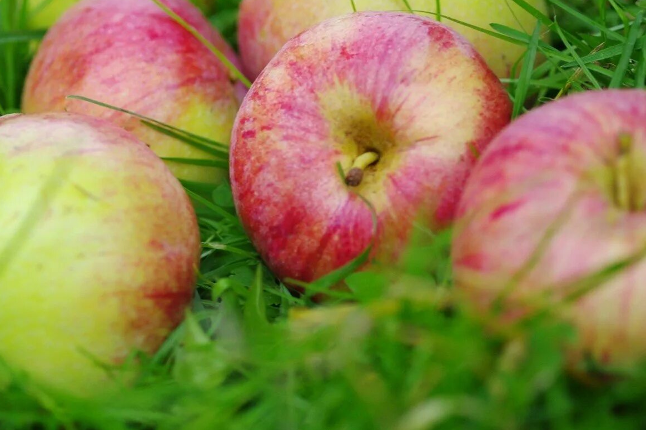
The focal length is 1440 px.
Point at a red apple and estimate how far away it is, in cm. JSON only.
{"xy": [358, 140], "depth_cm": 37.8}
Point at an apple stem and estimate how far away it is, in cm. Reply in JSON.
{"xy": [623, 174], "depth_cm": 31.6}
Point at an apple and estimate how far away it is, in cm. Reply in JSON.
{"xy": [50, 243], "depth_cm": 34.2}
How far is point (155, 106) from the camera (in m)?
0.423
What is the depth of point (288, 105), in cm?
37.5
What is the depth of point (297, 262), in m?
0.375
